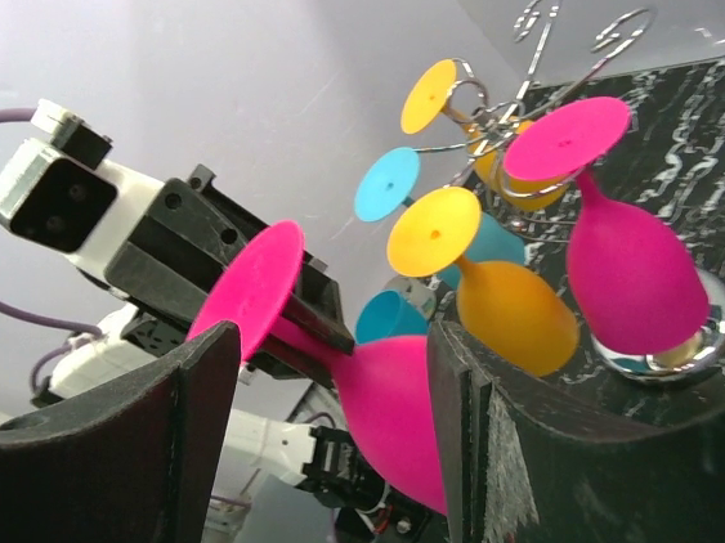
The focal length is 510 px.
The nearer to the camera, of the spot at <576, 81> and the spot at <542, 162>, is the spot at <542, 162>.
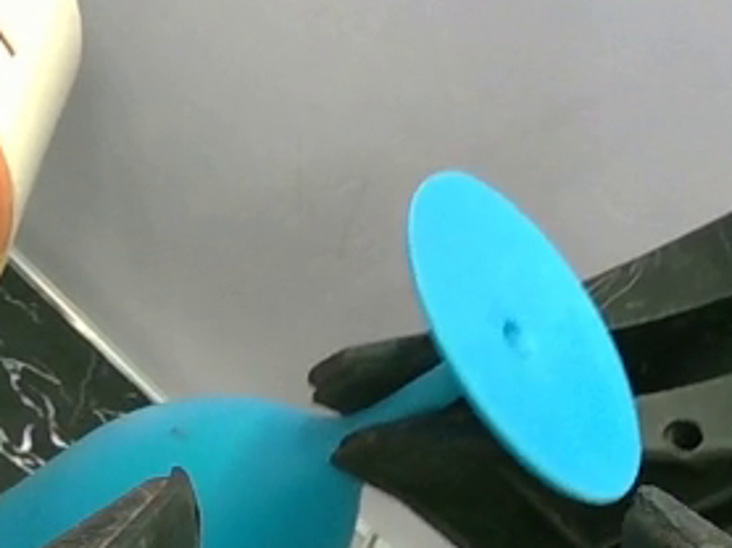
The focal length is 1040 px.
The nearer to the camera, of the spot at <467, 67> and the spot at <388, 401>, is the spot at <388, 401>.
